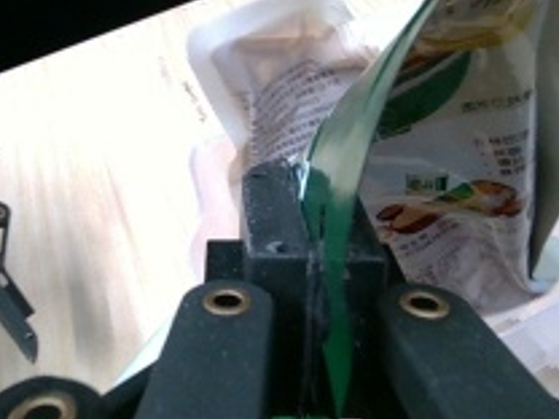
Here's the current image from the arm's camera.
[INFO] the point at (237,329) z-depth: 7 centimeters
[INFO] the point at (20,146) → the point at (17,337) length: 19 centimeters
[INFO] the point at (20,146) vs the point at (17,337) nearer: the point at (17,337)
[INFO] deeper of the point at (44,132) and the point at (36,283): the point at (44,132)
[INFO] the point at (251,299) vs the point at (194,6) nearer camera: the point at (251,299)
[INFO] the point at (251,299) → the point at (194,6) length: 47 centimeters
